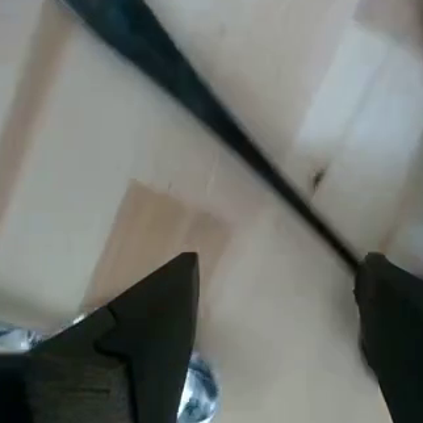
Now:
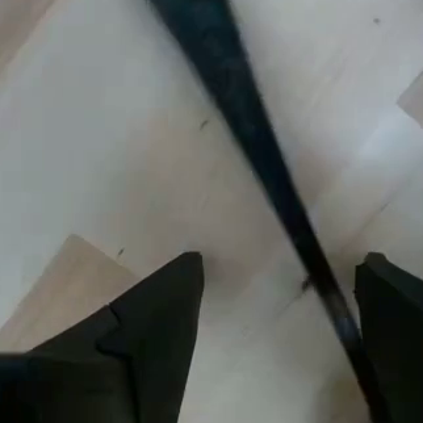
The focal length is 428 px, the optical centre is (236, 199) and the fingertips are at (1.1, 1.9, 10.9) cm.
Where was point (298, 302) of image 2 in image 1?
[314, 195]
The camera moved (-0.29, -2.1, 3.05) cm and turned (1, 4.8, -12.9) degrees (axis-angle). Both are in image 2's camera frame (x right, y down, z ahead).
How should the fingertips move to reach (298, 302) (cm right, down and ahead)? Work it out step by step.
Same point in image 1: (314, 195)
Lens distortion: small
With the camera's turn undone = (314, 195) rotated by (-1, -4.8, 12.9) degrees = (276, 216)
Parallax in y = 216 - 302 = -86 px
Pixels from centre = 216 - 199 = 17 px
Depth = (focal length * move down - pixels from centre * move ahead) / parallax = (428 * (-2.1) - 17 * 3.05) / (-86) = (-898.8 - 51.85) / (-86) = -950.65 / (-86) = 11.1 cm
Right of the camera = (x - centre x) * depth / focal length = (298 - 236) * 11.1 / 428 = 1.6 cm
Down from the camera = (y - centre y) * depth / focal length = (302 - 199) * 11.1 / 428 = 2.7 cm
From the fingertips = (right, down, depth) - fingertips = (1.6, 2.7, 11.1) - (1.1, 1.9, 10.9) = (0.5, 0.8, 0.2) cm
Between the fingers? yes
